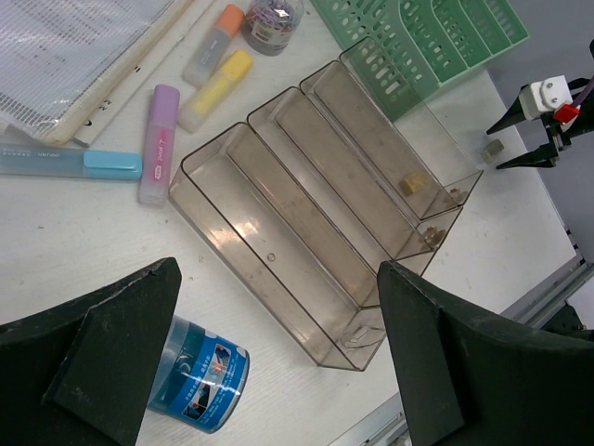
Pixel [264, 420] has a depth from the camera of 12.4 inches.
Pixel [78, 362] has a depth from the camera of 3.2 inches.
Pixel [299, 330] has a depth from the camera of 14.0 inches.
